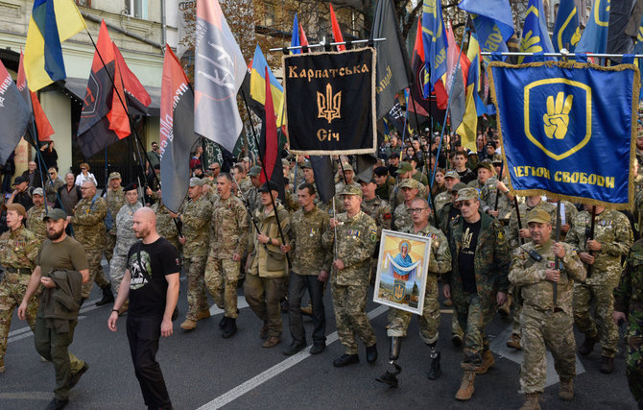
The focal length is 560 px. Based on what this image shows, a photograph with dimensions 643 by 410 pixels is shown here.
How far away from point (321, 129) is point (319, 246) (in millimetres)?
1418

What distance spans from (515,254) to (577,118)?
1.35 meters

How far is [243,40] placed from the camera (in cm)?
1997

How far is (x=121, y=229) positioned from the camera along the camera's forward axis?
8.48 meters

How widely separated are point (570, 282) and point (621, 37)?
5.44 metres

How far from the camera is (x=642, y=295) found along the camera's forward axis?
14.7ft

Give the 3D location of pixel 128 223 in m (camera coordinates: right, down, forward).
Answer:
(-2.89, 0.27, 8.38)

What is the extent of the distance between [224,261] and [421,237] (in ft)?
10.1

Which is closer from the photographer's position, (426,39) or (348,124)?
(348,124)

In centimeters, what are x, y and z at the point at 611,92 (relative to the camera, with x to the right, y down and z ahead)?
(253, -98, 489)

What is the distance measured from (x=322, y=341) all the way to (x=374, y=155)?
7.76ft

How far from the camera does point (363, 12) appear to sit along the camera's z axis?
62.5 ft

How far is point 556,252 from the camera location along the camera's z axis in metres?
4.82

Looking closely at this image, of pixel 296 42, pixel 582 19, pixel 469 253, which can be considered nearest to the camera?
pixel 469 253

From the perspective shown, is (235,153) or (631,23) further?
(235,153)

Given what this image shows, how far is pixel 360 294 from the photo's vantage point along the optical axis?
6.13m

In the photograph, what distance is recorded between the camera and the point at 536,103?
5152mm

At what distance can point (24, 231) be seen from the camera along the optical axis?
648cm

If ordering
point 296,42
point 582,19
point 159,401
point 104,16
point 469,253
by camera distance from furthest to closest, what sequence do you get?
point 582,19 → point 104,16 → point 296,42 → point 469,253 → point 159,401

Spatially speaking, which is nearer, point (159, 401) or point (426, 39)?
point (159, 401)

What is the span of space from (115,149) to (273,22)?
9100 millimetres

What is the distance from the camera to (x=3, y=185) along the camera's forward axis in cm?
1731

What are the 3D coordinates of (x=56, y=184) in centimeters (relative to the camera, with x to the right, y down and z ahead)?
(-587, -45, 1240)
